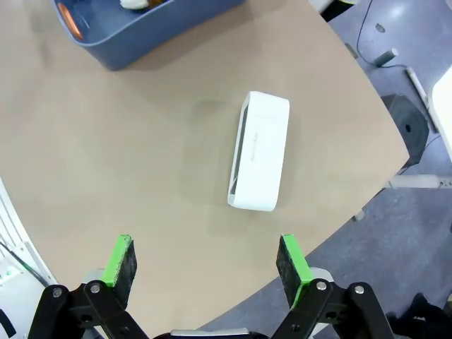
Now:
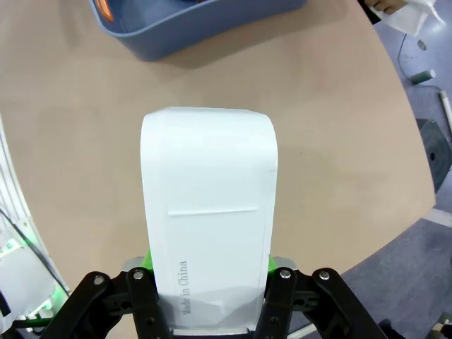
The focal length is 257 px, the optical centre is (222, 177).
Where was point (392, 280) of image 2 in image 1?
[395, 259]
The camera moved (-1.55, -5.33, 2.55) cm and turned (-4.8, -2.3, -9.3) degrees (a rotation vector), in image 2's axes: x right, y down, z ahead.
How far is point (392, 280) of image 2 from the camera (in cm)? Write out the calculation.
In image 1: (395, 259)
Lens distortion: too large to triangulate
Depth ≈ 106.7 cm
